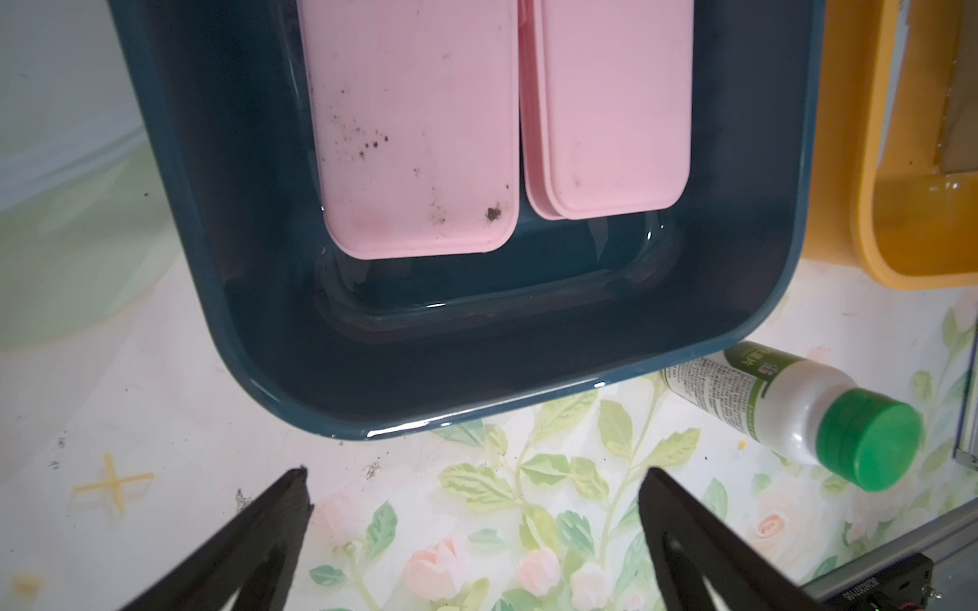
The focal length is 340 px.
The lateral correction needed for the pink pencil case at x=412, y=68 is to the left.
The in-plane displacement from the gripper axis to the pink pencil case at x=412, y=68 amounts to 3 cm to the left and 10 cm up.
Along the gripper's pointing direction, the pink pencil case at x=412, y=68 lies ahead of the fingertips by 11 cm.
